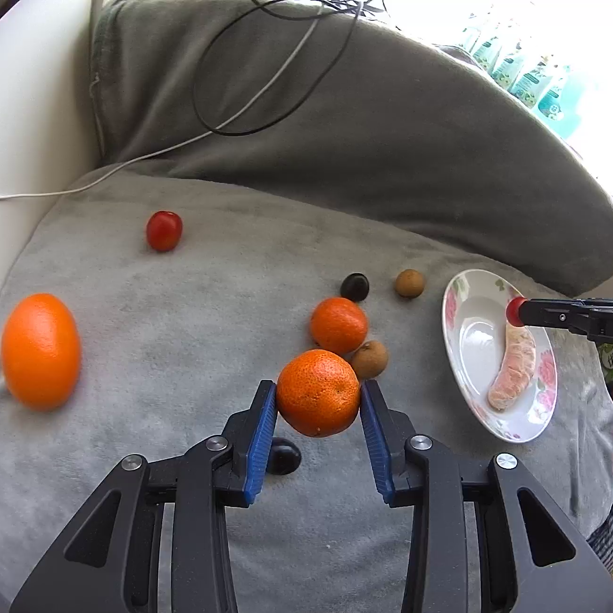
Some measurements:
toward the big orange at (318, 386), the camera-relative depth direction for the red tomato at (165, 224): closer
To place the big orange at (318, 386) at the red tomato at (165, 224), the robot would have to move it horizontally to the left in the image.
